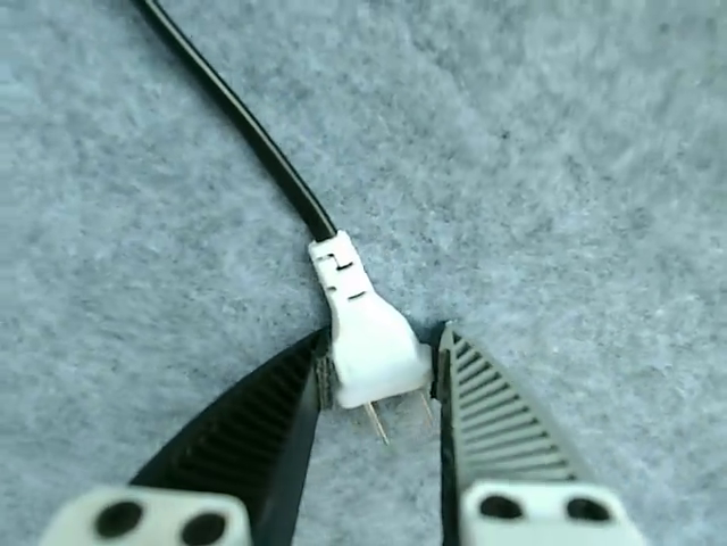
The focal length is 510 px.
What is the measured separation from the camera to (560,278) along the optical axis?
0.118m

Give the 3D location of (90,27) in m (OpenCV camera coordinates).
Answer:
(-0.051, -0.046, 0.097)

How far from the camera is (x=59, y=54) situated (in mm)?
99

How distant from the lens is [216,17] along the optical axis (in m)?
0.096

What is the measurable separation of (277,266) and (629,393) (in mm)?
94

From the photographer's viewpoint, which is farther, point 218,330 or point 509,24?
point 218,330

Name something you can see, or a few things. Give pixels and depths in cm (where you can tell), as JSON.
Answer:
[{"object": "white two-prong plug", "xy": [370, 348], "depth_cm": 11.9}, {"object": "black cord", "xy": [239, 125]}]

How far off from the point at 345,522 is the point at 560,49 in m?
0.132

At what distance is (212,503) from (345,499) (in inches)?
3.09

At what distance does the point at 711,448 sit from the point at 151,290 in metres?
0.151

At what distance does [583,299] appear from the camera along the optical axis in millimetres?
121

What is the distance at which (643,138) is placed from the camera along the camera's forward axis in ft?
0.349

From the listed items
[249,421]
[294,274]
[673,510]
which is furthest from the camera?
[673,510]

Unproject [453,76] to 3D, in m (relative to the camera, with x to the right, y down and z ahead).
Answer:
(0.018, -0.039, 0.101)

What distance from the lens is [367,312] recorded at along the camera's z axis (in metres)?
0.117

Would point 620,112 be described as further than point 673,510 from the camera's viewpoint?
No

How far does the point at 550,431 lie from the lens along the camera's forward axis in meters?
0.092

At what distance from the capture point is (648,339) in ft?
0.411
